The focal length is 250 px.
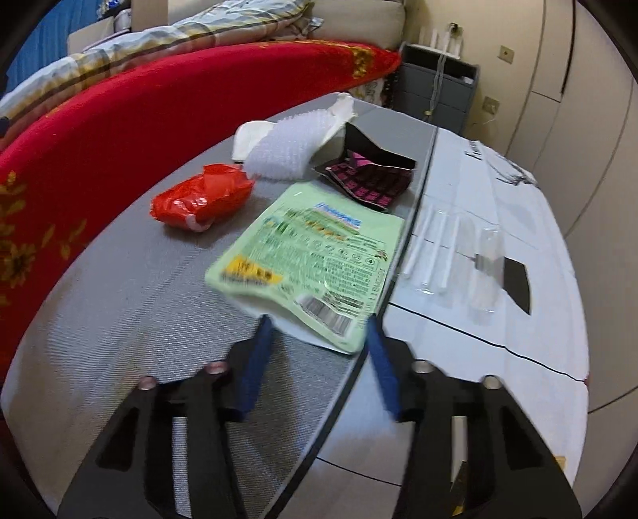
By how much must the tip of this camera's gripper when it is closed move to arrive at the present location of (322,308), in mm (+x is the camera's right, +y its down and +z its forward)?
(1, -11, 6)

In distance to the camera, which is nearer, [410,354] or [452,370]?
[410,354]

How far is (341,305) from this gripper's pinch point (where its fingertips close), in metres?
0.018

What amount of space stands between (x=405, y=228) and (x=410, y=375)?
13.1 cm

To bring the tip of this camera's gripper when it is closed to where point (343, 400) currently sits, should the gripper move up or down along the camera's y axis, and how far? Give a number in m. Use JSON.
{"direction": "down", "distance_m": 0.030}

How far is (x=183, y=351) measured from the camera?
11.2 centimetres

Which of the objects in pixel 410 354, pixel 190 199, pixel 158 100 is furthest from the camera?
pixel 158 100

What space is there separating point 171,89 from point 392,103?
0.943m

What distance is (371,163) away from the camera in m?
0.186

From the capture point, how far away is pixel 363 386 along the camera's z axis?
10.9cm

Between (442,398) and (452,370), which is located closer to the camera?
(442,398)

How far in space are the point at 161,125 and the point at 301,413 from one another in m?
0.287

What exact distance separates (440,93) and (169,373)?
1130mm

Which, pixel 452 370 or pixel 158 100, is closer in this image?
pixel 452 370

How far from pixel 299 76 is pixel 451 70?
0.832 metres

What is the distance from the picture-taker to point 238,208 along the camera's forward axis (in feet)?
0.604

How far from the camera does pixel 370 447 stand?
8.9 centimetres

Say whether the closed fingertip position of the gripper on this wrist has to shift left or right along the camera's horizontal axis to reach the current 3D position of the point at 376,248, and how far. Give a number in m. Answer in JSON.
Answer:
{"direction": "right", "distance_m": 0.038}

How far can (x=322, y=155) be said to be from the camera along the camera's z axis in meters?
0.243

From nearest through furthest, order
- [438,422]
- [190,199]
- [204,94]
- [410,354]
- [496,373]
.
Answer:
[438,422]
[410,354]
[496,373]
[190,199]
[204,94]

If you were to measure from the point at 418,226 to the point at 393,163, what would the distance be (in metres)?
0.060

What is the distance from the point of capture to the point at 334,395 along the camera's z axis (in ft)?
0.348

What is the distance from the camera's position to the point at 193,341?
11.7cm

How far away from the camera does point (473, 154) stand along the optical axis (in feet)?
1.002

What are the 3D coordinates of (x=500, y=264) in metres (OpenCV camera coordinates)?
(0.151, 0.002, 0.164)

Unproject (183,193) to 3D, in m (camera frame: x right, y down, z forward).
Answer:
(-0.098, -0.049, 0.152)

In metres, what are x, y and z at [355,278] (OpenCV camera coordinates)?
(0.022, 0.010, 0.149)
